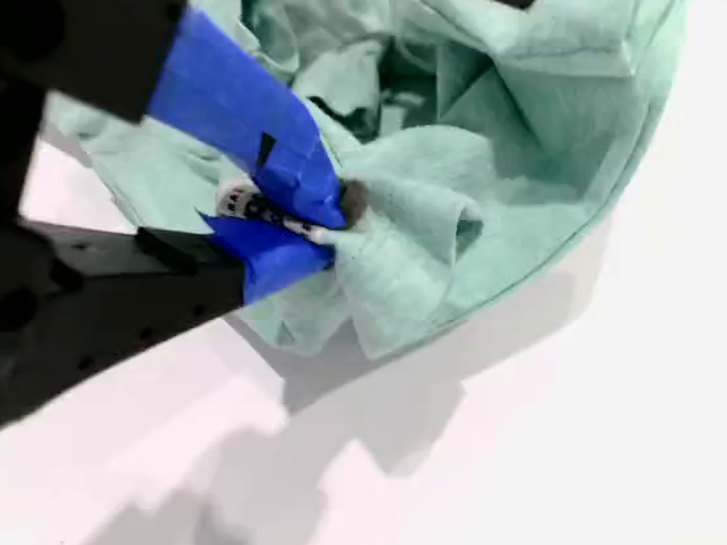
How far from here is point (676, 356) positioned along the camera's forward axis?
129mm

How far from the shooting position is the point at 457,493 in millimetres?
130

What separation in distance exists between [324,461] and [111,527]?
0.194 feet

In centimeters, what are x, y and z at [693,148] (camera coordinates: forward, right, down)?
(15.6, 9.2, -3.8)

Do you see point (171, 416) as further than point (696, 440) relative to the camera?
Yes

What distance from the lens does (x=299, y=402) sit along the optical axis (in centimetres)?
15.5

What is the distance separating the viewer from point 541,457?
12.8 centimetres

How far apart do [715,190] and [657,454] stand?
0.257ft

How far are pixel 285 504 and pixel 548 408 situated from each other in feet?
0.23

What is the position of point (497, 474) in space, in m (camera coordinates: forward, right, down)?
(0.129, 0.030, 0.051)

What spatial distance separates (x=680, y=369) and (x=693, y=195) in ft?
0.18

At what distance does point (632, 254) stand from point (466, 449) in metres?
0.07

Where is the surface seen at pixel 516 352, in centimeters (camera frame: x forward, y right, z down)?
(14.2, 3.9, 2.2)

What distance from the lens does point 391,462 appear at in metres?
0.14

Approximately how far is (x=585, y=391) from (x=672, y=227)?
54 mm

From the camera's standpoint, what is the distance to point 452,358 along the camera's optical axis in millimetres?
146

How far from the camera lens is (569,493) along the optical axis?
12.3 cm

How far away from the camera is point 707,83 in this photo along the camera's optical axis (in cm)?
16.6

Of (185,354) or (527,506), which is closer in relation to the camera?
(527,506)

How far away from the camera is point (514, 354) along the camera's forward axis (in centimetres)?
14.2
